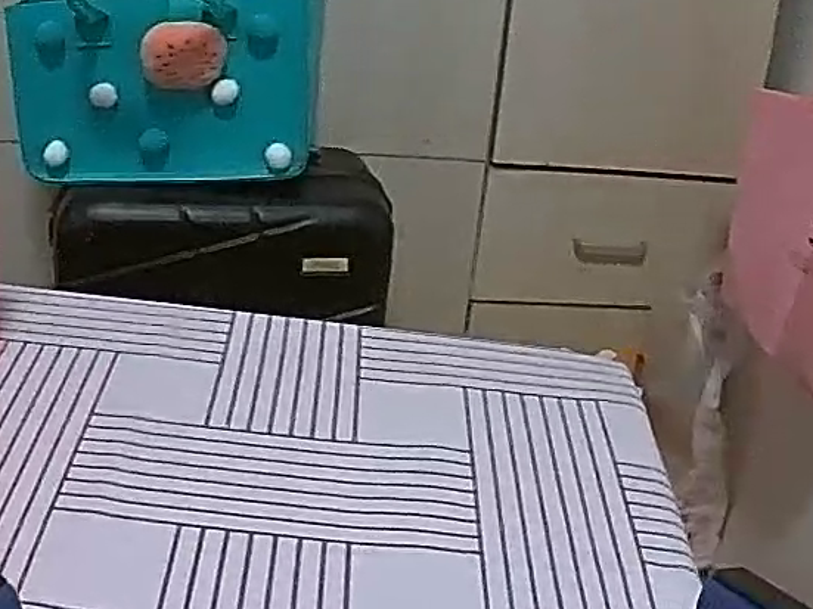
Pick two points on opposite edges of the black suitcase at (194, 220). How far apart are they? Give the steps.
Real size: about 35.4 cm
Edge pixels: (53, 208), (393, 239)
Apparent size = sqrt((393 - 53)^2 + (239 - 208)^2) = 341 px
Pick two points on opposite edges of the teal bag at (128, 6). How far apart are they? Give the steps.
Real size: about 31.1 cm
Edge pixels: (7, 8), (322, 4)
Apparent size = sqrt((322 - 7)^2 + (8 - 4)^2) = 315 px
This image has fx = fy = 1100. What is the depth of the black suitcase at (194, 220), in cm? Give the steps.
Distance = focal length * real size / apparent size = 1100 * 35.4 / 341 = 114.2 cm
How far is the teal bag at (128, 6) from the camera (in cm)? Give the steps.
Distance = focal length * real size / apparent size = 1100 * 31.1 / 315 = 108.6 cm
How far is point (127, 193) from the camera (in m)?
1.114
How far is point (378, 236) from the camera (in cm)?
114.5
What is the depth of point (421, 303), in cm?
143.9
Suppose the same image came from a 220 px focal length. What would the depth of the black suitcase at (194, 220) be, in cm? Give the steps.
Distance = focal length * real size / apparent size = 220 * 35.4 / 341 = 22.8 cm
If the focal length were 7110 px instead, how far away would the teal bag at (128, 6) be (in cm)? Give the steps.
Distance = focal length * real size / apparent size = 7110 * 31.1 / 315 = 702.0 cm
